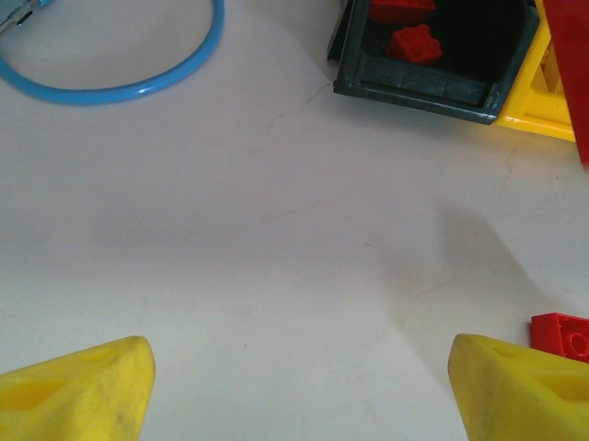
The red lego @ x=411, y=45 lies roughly 10.6 inches from the fingertips.
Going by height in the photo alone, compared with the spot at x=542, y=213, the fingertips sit lower.
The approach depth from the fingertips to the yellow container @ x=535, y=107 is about 7.7 inches.
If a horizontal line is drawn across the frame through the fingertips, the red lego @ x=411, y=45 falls above it.
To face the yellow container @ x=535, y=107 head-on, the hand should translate 6.6 inches right and 1.3 inches up.
